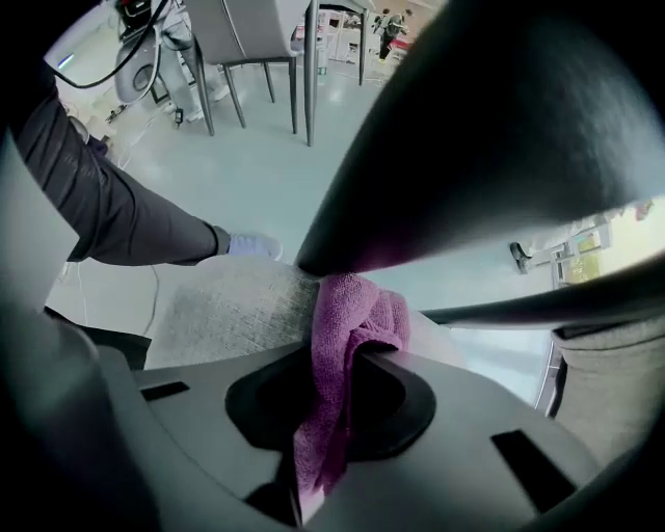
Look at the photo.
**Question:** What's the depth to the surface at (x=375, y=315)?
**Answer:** 3.8 in

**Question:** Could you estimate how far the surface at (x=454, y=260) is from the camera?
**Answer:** 26.0 in

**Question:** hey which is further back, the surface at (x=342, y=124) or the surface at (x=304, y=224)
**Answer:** The surface at (x=342, y=124)

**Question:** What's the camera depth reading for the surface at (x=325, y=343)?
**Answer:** 3.1 in

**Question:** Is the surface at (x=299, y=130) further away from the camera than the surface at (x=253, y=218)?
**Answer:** Yep

